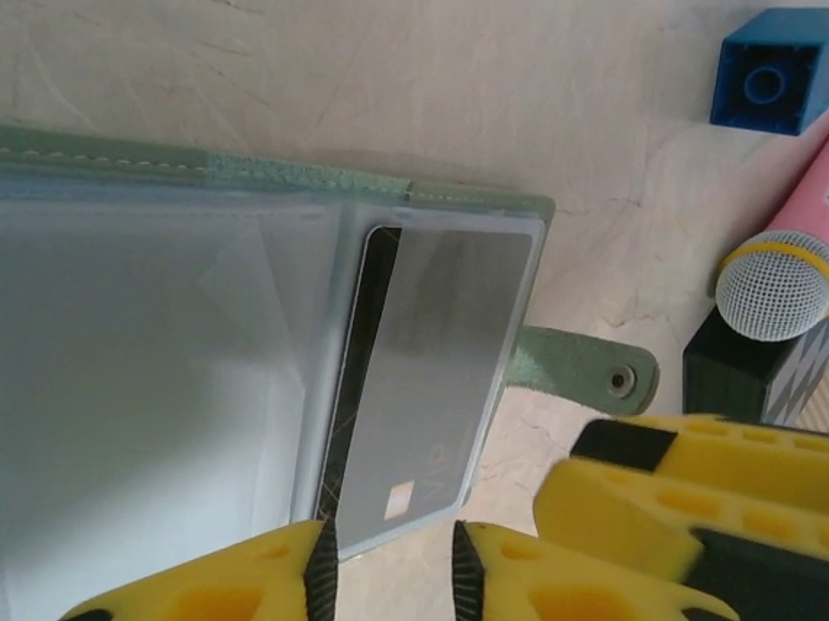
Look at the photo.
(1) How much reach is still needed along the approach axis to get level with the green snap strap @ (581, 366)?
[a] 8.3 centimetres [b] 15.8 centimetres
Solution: [a] 8.3 centimetres
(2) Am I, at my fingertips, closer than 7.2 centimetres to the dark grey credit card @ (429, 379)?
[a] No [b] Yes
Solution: [b] Yes
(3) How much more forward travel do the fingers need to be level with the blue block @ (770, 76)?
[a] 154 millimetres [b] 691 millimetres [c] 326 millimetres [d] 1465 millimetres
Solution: [a] 154 millimetres
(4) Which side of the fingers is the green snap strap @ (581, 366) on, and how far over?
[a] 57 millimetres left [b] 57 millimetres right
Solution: [b] 57 millimetres right
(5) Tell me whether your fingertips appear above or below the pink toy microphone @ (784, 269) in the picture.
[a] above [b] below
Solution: [b] below
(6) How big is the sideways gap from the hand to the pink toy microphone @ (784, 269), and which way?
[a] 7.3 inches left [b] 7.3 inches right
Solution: [b] 7.3 inches right
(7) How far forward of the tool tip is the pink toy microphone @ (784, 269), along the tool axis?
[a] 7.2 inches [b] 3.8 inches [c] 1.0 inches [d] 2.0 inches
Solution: [a] 7.2 inches
